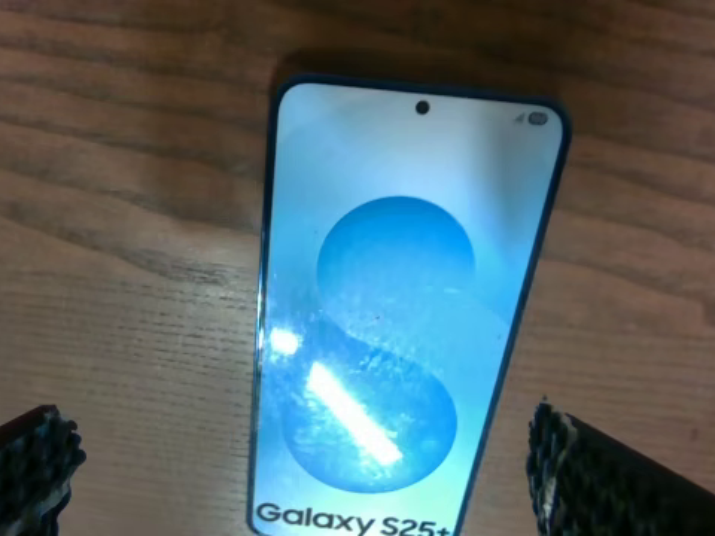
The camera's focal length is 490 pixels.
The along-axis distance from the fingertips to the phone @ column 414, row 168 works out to 2 in.
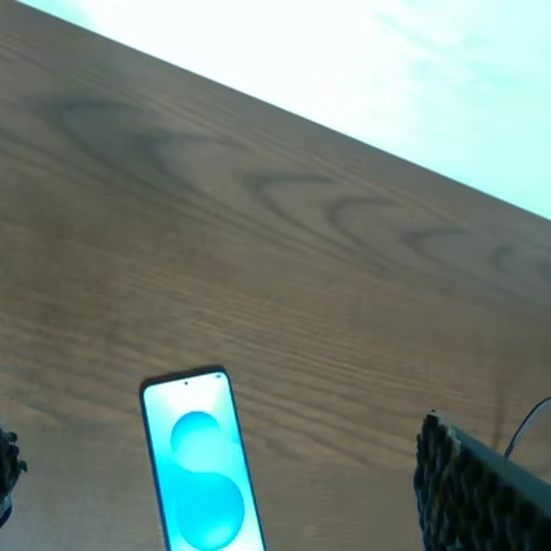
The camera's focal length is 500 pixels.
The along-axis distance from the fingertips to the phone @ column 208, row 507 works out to 7 in.
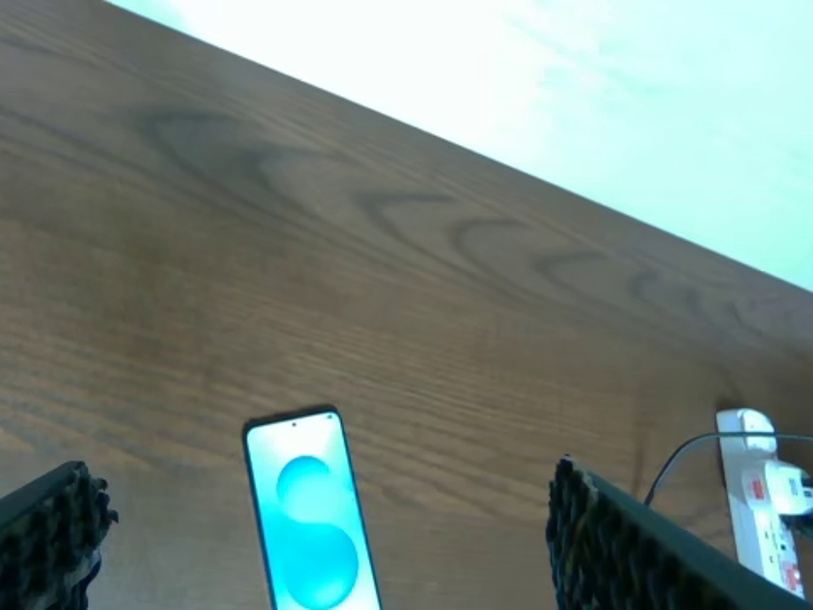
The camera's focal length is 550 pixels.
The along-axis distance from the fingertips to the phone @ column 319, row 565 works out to 7 in.
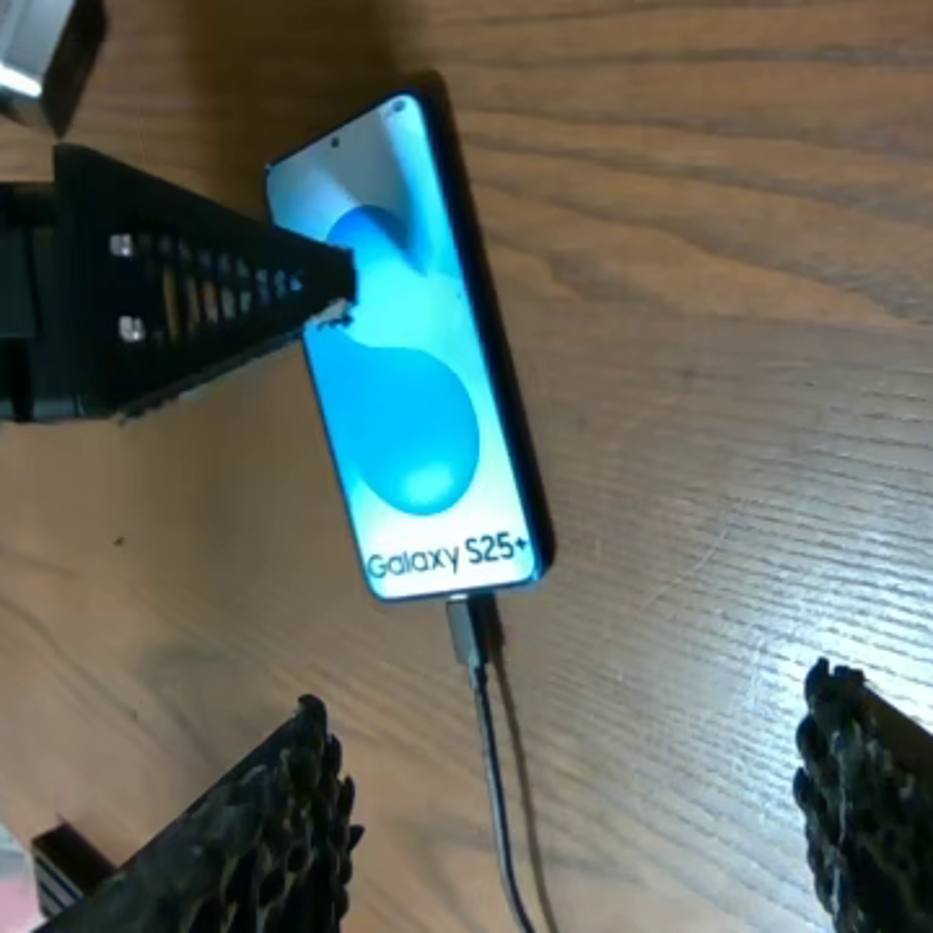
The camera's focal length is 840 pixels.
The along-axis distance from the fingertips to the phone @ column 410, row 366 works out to 7 in.
